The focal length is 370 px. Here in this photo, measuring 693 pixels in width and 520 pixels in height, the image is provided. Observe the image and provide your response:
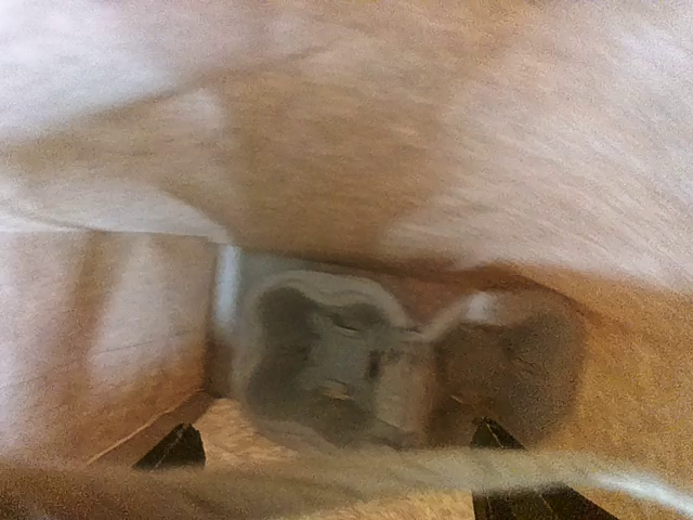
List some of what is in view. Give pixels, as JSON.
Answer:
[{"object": "grey cup carrier", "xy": [330, 368]}]

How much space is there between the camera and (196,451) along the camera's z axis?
87 millimetres
